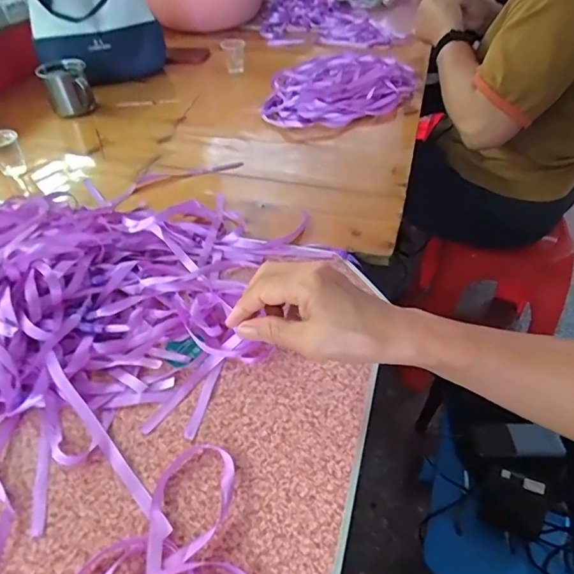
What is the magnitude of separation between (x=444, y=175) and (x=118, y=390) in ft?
2.405

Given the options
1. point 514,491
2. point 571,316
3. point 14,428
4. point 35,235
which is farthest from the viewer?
point 571,316

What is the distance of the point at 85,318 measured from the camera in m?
0.445

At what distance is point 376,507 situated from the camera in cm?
102.0

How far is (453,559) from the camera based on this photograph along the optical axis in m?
0.602

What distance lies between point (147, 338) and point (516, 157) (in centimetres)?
68.0

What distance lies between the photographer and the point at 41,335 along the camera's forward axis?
16.12 inches

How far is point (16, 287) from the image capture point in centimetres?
43.1

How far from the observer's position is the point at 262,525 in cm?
32.9

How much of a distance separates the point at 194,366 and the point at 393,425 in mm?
793

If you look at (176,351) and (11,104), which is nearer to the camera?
(176,351)

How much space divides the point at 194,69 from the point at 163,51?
0.095m

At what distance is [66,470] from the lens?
363 millimetres

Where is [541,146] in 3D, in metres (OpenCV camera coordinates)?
(0.417, -0.230, 0.745)

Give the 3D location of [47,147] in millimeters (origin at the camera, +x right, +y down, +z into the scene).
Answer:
(-420, -245, 798)

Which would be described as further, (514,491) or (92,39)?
(92,39)

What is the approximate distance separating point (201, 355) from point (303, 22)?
1065 mm

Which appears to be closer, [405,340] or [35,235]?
[405,340]

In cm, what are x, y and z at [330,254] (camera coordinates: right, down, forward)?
(5.0, -3.8, 53.1)

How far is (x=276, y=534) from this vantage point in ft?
1.064

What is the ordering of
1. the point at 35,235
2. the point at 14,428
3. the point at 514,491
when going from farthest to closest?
1. the point at 514,491
2. the point at 35,235
3. the point at 14,428

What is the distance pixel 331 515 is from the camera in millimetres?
331

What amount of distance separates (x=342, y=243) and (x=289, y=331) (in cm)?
23.1
